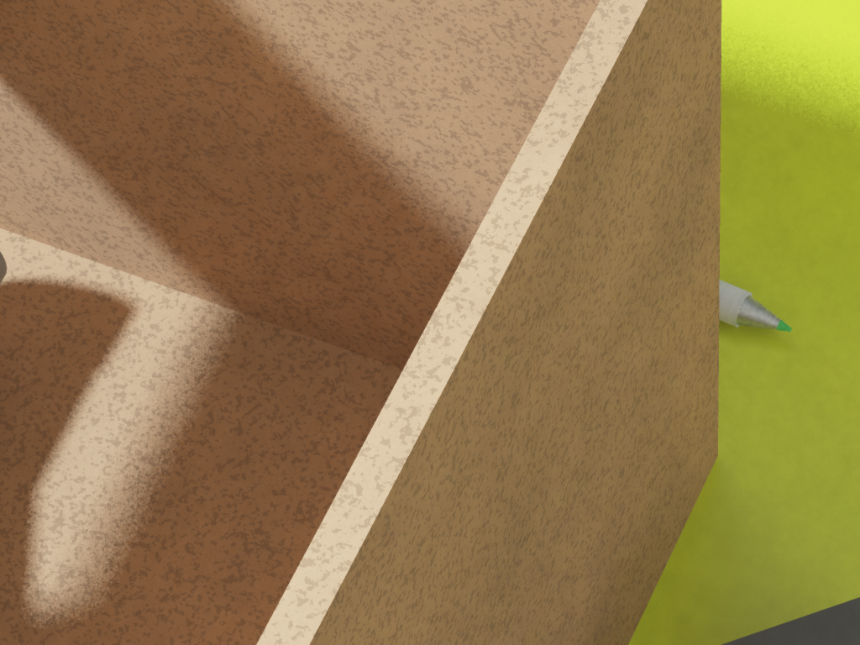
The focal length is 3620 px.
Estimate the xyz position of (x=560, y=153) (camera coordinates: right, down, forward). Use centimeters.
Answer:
(2.4, -3.1, 65.3)

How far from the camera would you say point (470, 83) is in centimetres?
77.3

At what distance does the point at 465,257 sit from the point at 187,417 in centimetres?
25.3

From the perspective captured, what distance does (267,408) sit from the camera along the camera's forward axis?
2.900 ft

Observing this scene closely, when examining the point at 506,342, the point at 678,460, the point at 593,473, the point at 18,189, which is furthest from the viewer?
the point at 18,189

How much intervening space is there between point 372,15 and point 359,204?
0.247 ft

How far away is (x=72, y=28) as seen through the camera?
0.825 meters

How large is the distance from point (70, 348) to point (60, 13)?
0.108 m

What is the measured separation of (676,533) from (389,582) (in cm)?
23.1

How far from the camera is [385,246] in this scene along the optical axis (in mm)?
844

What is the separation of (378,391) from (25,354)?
89 millimetres

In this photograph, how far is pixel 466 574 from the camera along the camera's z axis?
2.242ft

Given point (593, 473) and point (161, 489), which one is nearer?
point (593, 473)

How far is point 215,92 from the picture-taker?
821 millimetres

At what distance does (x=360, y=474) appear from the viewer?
619mm

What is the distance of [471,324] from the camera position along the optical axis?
634mm

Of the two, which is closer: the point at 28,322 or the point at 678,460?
the point at 678,460

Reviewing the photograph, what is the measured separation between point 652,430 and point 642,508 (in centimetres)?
2.4

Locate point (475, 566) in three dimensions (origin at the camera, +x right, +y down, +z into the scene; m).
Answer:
(0.009, 0.046, 0.688)

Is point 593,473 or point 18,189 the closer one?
point 593,473

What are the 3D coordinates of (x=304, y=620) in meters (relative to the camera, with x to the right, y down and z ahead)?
(-0.021, 0.050, 0.604)

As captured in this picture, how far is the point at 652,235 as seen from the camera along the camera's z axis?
2.413ft

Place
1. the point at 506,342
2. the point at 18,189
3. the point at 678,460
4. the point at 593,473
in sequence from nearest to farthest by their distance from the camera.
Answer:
1. the point at 506,342
2. the point at 593,473
3. the point at 678,460
4. the point at 18,189
